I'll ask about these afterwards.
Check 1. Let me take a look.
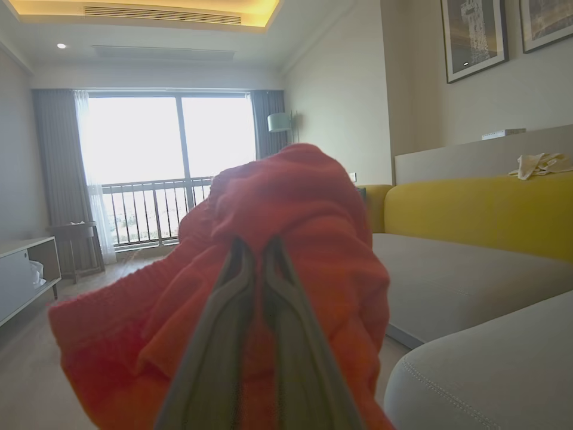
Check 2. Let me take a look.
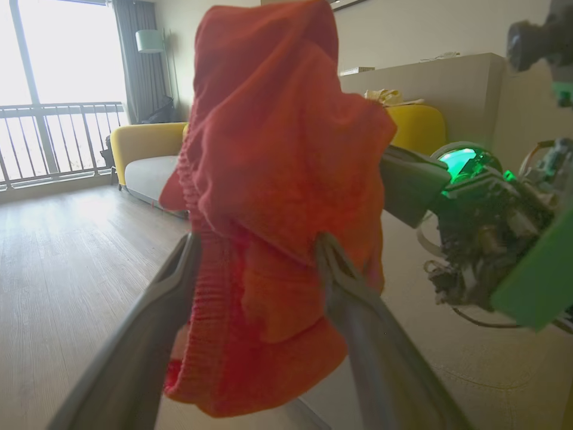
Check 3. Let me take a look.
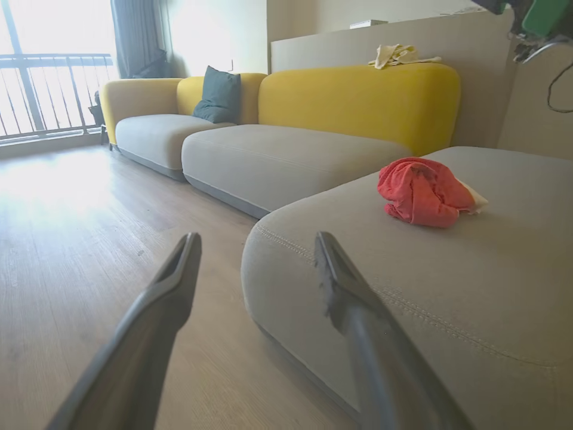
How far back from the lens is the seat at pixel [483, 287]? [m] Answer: 0.39 meters
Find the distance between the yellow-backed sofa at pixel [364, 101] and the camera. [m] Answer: 1.34 meters
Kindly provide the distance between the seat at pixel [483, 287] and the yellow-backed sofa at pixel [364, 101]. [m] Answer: 1.13 meters
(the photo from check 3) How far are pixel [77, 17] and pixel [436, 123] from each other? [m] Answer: 3.34 meters
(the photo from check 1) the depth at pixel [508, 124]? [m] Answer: 1.79 meters
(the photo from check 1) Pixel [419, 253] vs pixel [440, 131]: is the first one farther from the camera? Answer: no
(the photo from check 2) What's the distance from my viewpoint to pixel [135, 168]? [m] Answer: 2.20 meters
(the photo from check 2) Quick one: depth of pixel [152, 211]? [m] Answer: 2.05 meters
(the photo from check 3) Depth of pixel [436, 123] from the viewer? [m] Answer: 1.24 meters
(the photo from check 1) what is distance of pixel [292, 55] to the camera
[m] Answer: 3.44 meters
